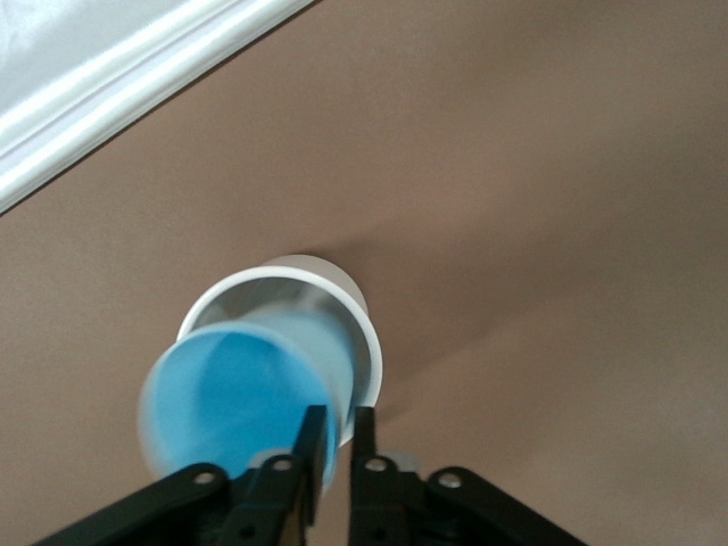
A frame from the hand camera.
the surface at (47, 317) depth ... 27.8 cm
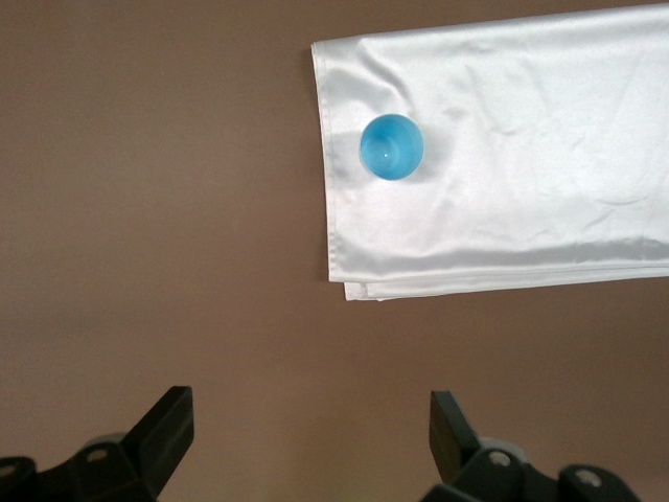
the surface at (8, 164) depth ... 56.6 cm
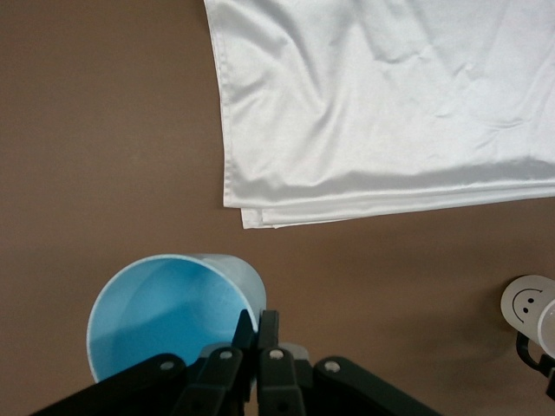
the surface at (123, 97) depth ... 48.4 cm
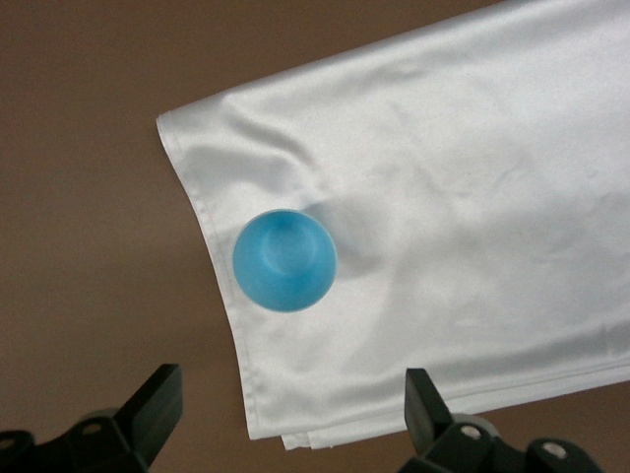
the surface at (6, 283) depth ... 38.5 cm
